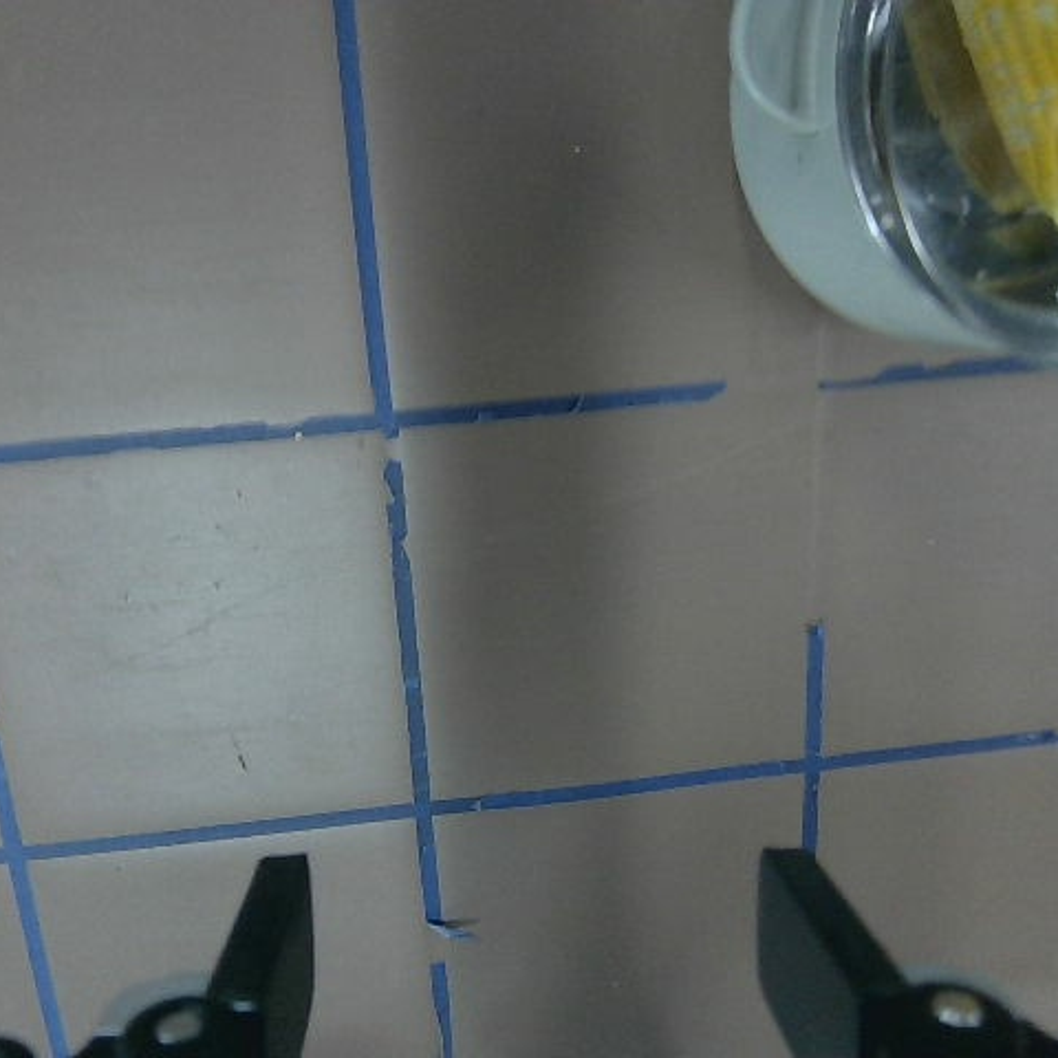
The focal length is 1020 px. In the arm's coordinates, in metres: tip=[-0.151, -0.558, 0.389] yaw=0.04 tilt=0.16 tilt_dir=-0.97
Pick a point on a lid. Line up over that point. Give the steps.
Lid: at (997, 115)
Going straight down, the gripper lands at: (412, 455)
Offset right in the image ≈ 0.263 m
Offset up in the image ≈ 0.158 m
Image right, in the arm's axes = (cos(yaw), sin(yaw)) = (cos(0.04), sin(0.04)) = (0.999, 0.040)
Image up, in the arm's axes = (-sin(yaw), cos(yaw)) = (-0.040, 0.999)
Move = offset right × image right + offset up × image up = 0.263 × (0.999, 0.040) + 0.158 × (-0.040, 0.999) = (0.256, 0.168) m
New position = tip + move = (-0.151, -0.558) + (0.256, 0.168) = (0.105, -0.390) m
Length of the move = √(0.256² + 0.168²) = 0.306 m
Lined up before the move (within 0.02 m)? 0.306 ≥ 0.02, so no
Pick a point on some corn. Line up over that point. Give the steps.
Corn: at (1034, 49)
Going straight down, the gripper lands at: (412, 455)
Offset right in the image ≈ 0.262 m
Offset up in the image ≈ 0.181 m
Image right, in the arm's axes = (cos(yaw), sin(yaw)) = (cos(0.04), sin(0.04)) = (0.999, 0.040)
Image up, in the arm's axes = (-sin(yaw), cos(yaw)) = (-0.040, 0.999)
Move = offset right × image right + offset up × image up = 0.262 × (0.999, 0.040) + 0.181 × (-0.040, 0.999) = (0.254, 0.191) m
New position = tip + move = (-0.151, -0.558) + (0.254, 0.191) = (0.103, -0.367) m
Length of the move = √(0.254² + 0.191²) = 0.318 m
Lined up before the move (within 0.02 m)? 0.318 ≥ 0.02, so no
